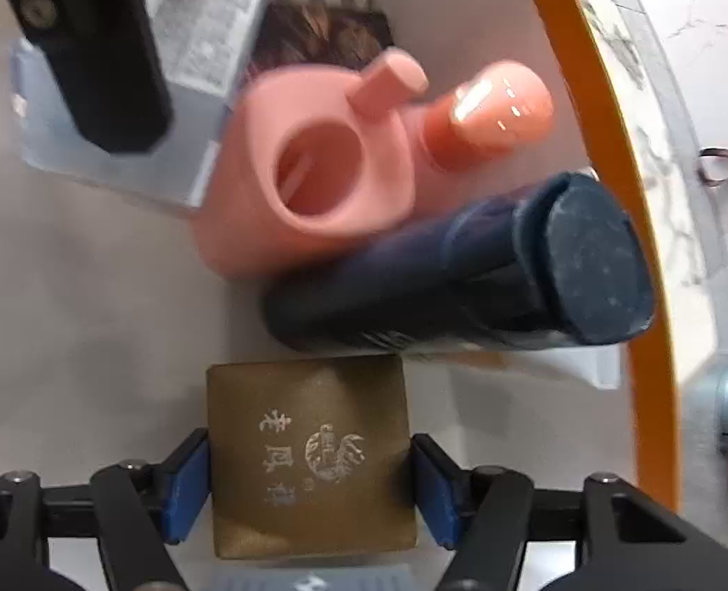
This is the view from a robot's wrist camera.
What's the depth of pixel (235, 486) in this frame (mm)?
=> 120 mm
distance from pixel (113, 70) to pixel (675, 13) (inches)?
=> 67.4 in
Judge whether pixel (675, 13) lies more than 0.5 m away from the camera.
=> Yes
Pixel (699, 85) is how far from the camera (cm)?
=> 123.4 cm
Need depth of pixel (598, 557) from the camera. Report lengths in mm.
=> 62 mm
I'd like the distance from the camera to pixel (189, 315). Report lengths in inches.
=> 7.3 in
